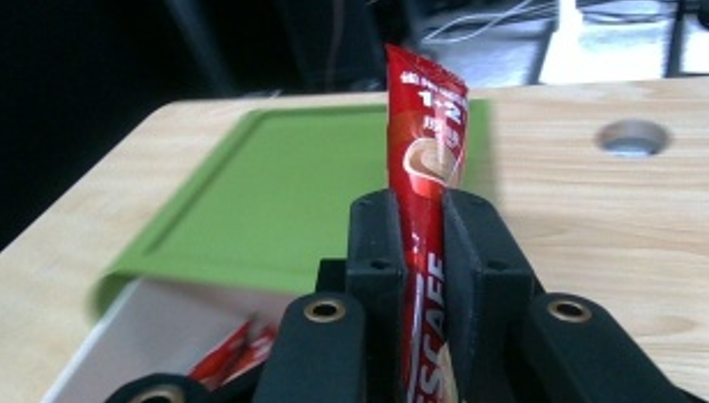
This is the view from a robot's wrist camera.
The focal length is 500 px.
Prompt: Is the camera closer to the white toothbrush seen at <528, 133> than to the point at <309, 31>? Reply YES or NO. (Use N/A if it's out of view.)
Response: N/A

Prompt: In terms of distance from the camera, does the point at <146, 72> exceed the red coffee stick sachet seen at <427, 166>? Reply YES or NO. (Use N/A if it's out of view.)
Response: YES

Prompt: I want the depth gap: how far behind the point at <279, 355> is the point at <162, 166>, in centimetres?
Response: 48.5cm

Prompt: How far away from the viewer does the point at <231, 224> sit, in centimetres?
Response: 21.5cm

